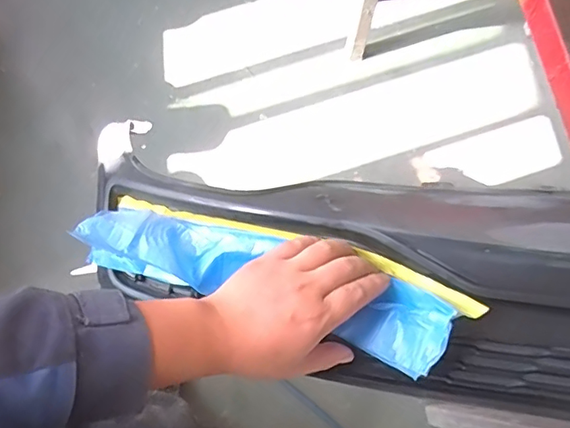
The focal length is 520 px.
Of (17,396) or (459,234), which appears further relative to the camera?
(459,234)

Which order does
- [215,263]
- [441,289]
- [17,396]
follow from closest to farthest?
1. [17,396]
2. [441,289]
3. [215,263]

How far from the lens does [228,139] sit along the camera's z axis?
1315mm

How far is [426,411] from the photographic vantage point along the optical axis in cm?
117.8

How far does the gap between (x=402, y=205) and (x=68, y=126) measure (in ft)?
3.621

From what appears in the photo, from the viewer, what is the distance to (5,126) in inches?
51.80

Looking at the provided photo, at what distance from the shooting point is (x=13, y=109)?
130.2 centimetres

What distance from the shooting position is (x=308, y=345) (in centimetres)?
38.0

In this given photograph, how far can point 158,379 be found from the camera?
340 millimetres

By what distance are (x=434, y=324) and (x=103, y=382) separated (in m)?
0.244

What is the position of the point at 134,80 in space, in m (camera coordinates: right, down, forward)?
(-0.403, -0.359, 1.359)

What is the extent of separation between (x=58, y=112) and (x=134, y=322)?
1.149 metres

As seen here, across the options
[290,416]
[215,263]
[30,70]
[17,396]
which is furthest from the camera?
[30,70]

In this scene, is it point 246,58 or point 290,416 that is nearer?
point 290,416

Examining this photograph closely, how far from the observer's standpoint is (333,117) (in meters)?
1.380

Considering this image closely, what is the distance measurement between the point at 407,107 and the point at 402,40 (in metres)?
0.202

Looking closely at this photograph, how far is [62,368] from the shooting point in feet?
0.970

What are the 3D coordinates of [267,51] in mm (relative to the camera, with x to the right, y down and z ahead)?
(-50, -446, 1413)

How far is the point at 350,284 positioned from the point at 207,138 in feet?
3.378

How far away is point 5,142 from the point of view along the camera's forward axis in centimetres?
132.1

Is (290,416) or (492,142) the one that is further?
(492,142)

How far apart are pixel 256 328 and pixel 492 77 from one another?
4.174 feet

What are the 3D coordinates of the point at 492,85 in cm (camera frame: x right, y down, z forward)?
(54.7, -34.0, 140.7)
